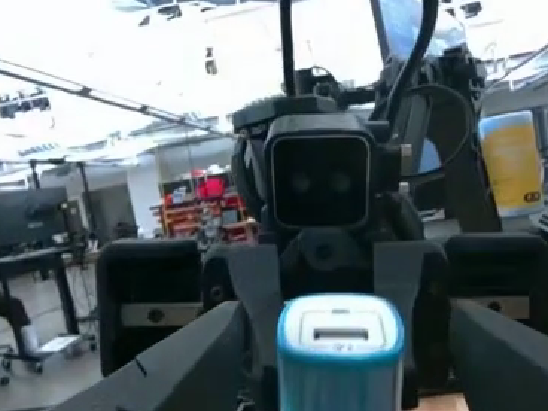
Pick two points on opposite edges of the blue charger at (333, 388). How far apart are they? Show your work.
Physical size ≈ 2.6 cm
Opposite edges: (280, 388), (399, 388)
Size in pixels = 399 − 280 = 119 px
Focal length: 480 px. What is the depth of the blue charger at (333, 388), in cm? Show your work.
Distance from the camera = focal length × physical size / size in pixels = 480 × 2.6 / 119 = 10.5 cm
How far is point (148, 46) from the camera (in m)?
4.109
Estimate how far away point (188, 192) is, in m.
4.876
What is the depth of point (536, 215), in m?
0.979
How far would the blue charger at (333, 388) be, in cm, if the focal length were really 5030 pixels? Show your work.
Distance from the camera = focal length × physical size / size in pixels = 5030 × 2.6 / 119 = 109.9 cm
